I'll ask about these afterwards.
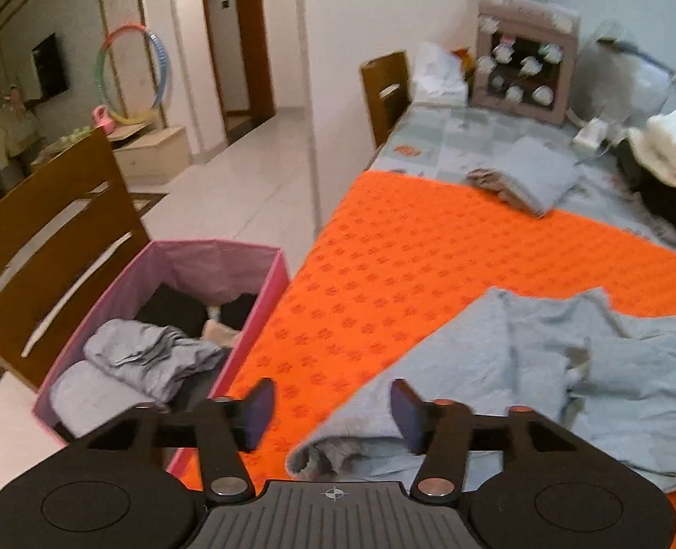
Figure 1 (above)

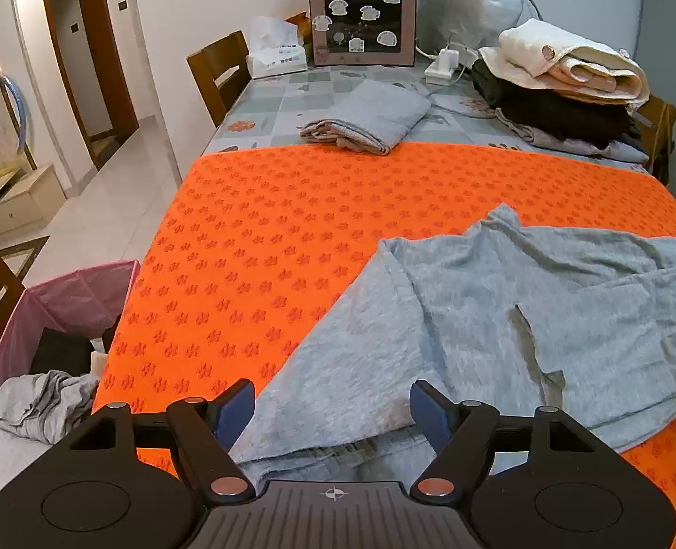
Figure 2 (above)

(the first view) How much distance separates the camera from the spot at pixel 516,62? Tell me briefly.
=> About 70.1 centimetres.
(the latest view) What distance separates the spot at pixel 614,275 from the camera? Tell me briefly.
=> 24.8 centimetres, roughly.
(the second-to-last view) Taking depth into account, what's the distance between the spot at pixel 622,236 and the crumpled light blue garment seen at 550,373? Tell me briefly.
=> 32.7 centimetres or so.
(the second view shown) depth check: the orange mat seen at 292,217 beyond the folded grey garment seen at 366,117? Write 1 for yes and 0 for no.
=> 0
